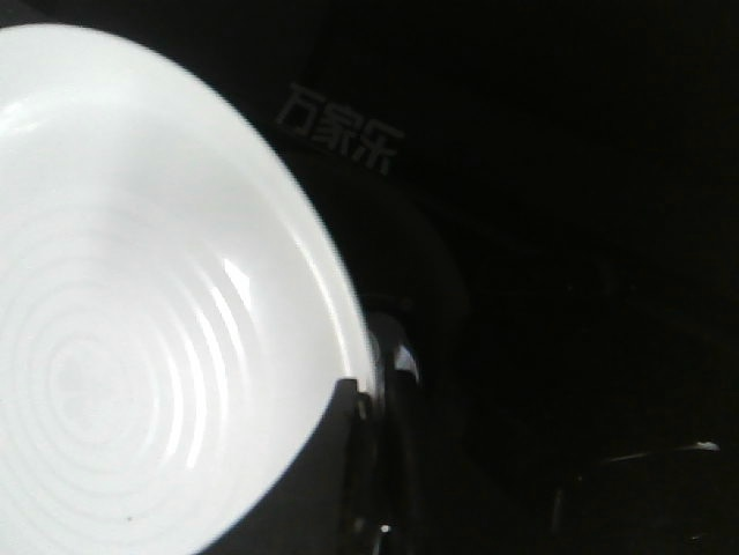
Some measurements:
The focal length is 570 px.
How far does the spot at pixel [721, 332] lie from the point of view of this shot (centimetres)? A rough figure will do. 15
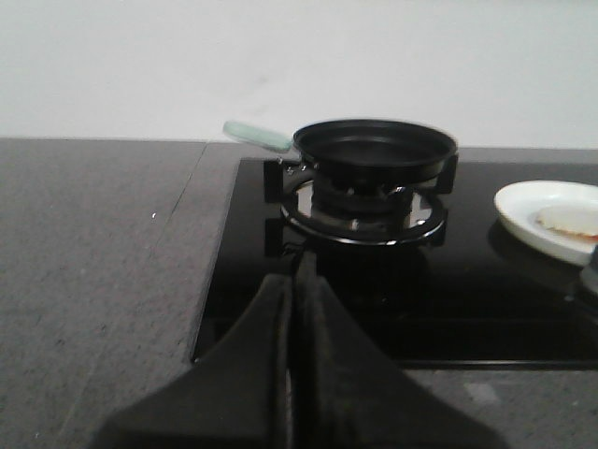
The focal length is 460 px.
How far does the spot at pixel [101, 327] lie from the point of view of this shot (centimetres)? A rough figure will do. 33
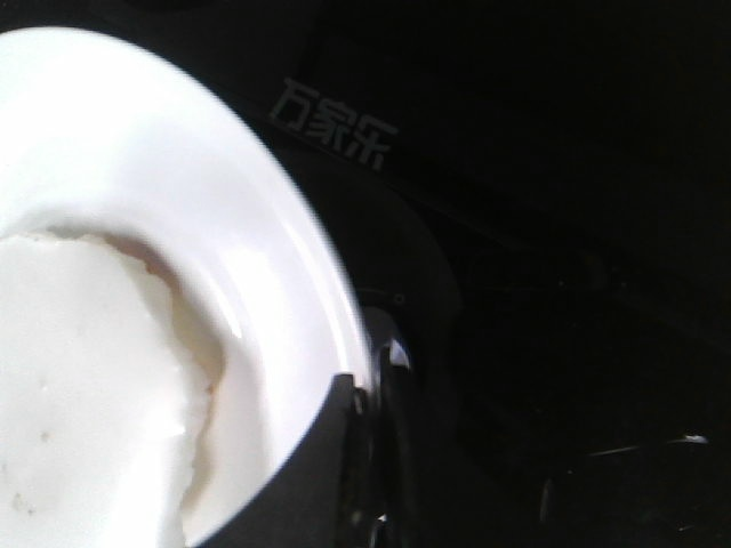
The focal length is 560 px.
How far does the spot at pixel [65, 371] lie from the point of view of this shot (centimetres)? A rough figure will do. 15
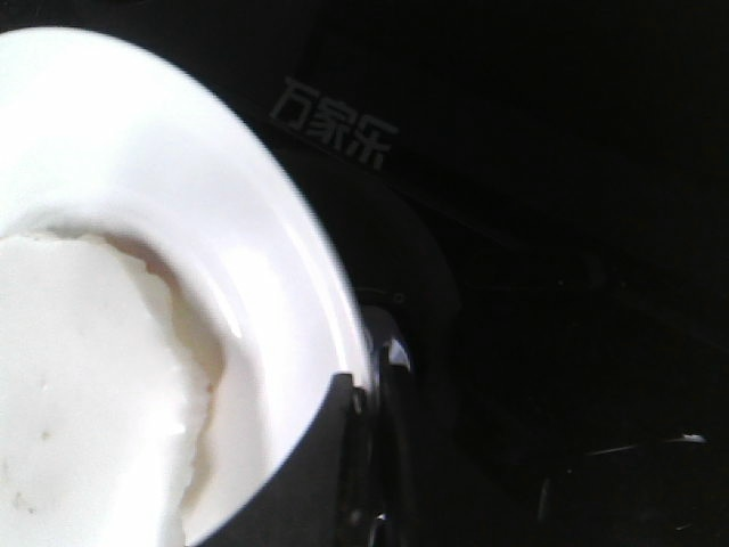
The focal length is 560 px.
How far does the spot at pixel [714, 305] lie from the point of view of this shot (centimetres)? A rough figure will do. 15
